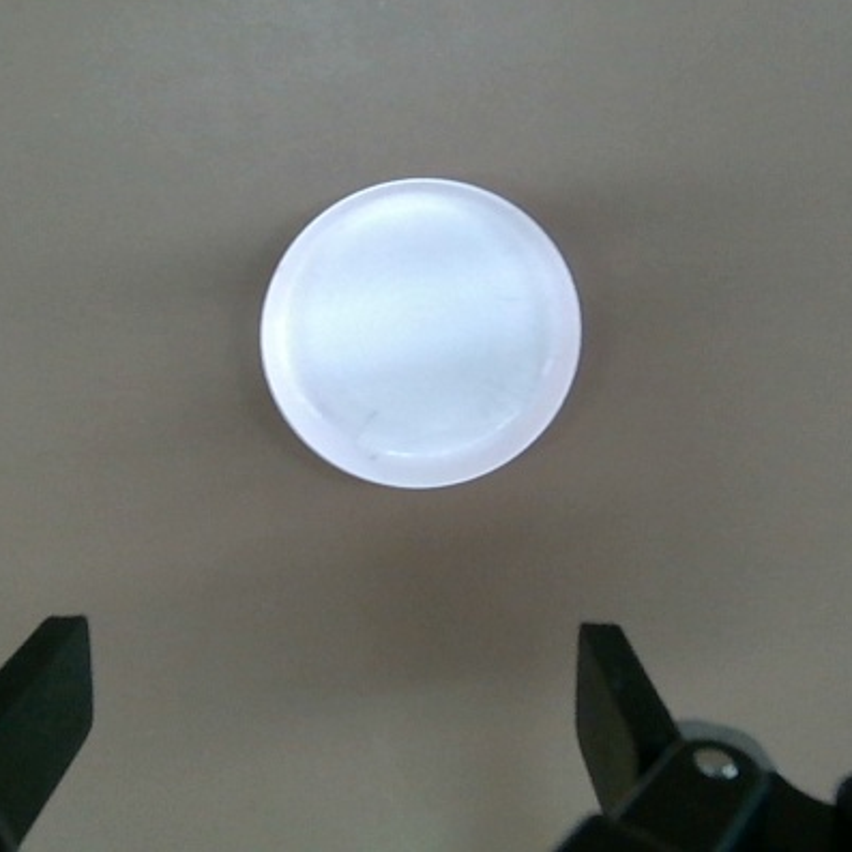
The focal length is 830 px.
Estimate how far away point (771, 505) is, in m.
0.535
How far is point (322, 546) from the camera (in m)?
0.532
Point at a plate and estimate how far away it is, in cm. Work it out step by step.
Position in the image: (421, 310)
Endpoints: (278, 404), (564, 261)
Apparent size = sqrt((564 - 278)^2 + (404 - 261)^2) = 320 px
True size ≈ 18.7 cm
Depth = focal length * true size / apparent size = 830 * 18.7 / 320 = 48.5 cm
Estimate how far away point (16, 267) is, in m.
0.484
